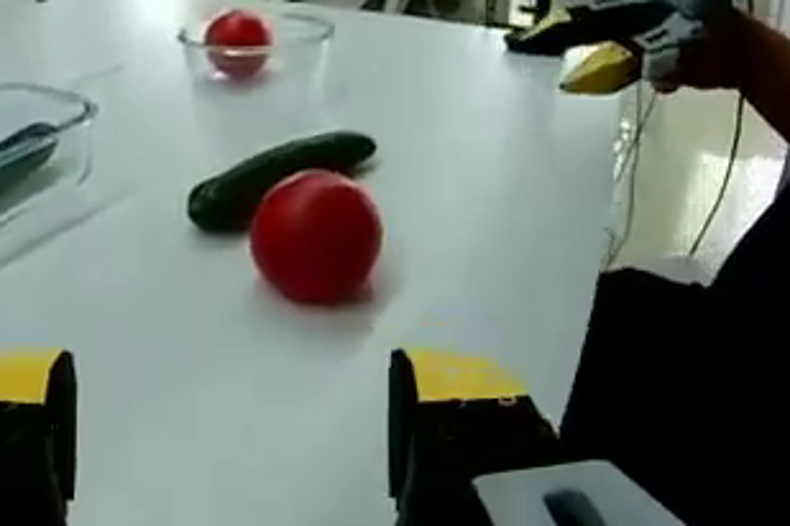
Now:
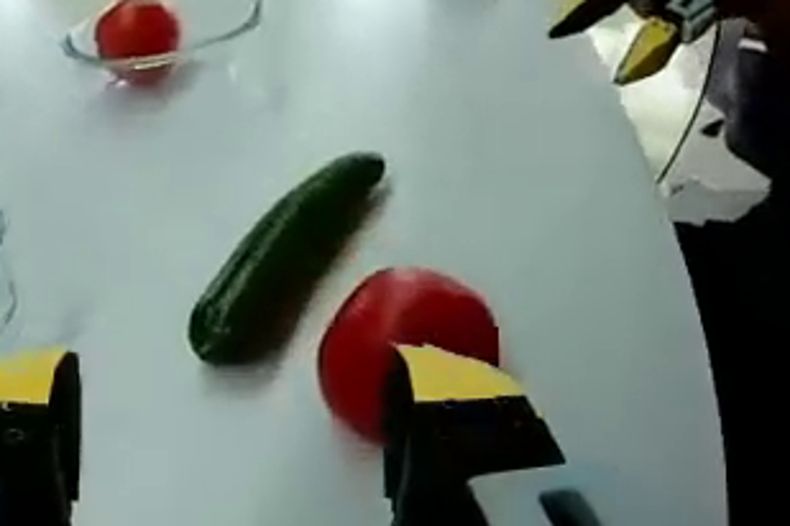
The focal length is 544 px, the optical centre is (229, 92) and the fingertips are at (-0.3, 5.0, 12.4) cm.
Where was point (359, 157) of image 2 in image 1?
[356, 135]
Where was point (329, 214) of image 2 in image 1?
[317, 163]
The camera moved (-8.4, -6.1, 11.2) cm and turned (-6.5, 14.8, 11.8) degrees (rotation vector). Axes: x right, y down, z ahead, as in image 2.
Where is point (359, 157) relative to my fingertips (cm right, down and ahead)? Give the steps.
Match in image 1: (356, 135)
Lens distortion: small
Corrected for the turn = (356, 135) rotated by (6.5, -14.8, -11.8) degrees = (214, 61)
Shift in x = 214 - 359 = -145 px
Pixels from centre = 214 - 229 = -15 px
Depth = (focal length × move right - pixels from centre × move ahead) / shift = (544 × (-8.4) - (-15) × 11.2) / (-145) = (-4569.6 - (-168)) / (-145) = -4401.6 / (-145) = 30.4 cm
Right of the camera ≈ 7.4 cm
Down from the camera ≈ 3.7 cm
From the fingertips = (right, down, depth) - fingertips = (7.4, 3.7, 30.4) - (-0.3, 5.0, 12.4) = (7.7, -1.3, 18.0) cm
If I closed now, would that point be between the fingertips? no
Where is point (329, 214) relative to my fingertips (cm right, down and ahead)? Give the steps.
Match in image 1: (317, 163)
Lens distortion: small
Corrected for the turn = (317, 163) rotated by (6.5, -14.8, -11.8) degrees = (182, 96)
Shift in x = 182 - 329 = -147 px
Pixels from centre = 182 - 229 = -47 px
Depth = (focal length × move right - pixels from centre × move ahead) / shift = (544 × (-8.4) - (-47) × 11.2) / (-147) = (-4569.6 - (-526.4)) / (-147) = -4043.2 / (-147) = 27.5 cm
Right of the camera ≈ 5.2 cm
Down from the camera ≈ 6.4 cm
From the fingertips = (right, down, depth) - fingertips = (5.2, 6.4, 27.5) - (-0.3, 5.0, 12.4) = (5.5, 1.4, 15.1) cm
If I closed now, would that point be between the fingertips? no
